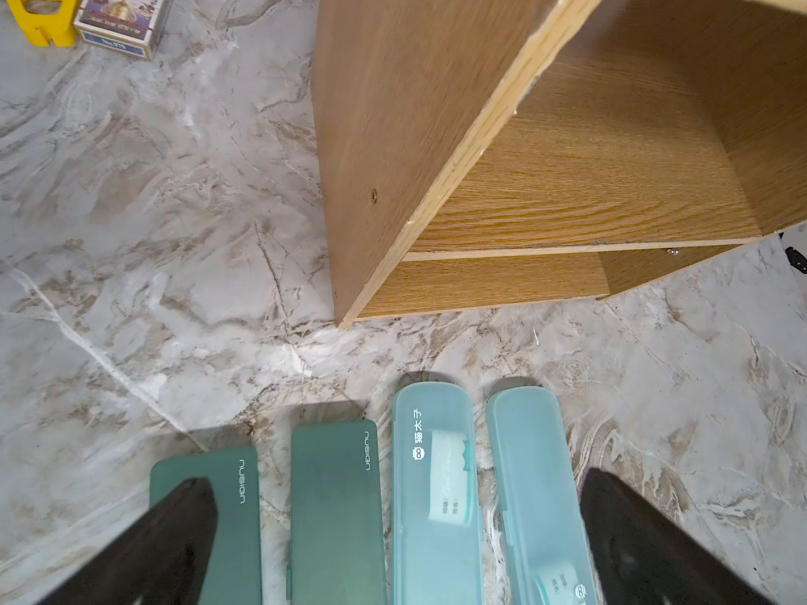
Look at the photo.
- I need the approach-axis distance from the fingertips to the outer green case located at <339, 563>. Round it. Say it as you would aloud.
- four inches
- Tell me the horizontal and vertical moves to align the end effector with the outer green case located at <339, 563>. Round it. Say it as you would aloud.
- left by two inches, down by eight inches
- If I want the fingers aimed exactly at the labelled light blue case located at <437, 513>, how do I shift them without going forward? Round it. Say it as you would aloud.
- right by one inch, down by eight inches
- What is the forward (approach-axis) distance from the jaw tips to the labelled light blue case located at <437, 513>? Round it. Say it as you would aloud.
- five inches
